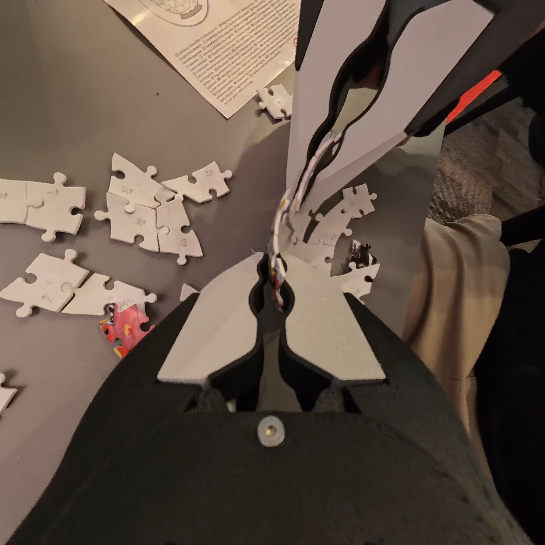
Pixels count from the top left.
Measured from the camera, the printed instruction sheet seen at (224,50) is 18.0 cm away.
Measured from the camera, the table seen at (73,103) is 14.0 cm away.
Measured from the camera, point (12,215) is 12.2 cm away.
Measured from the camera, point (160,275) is 14.4 cm away.
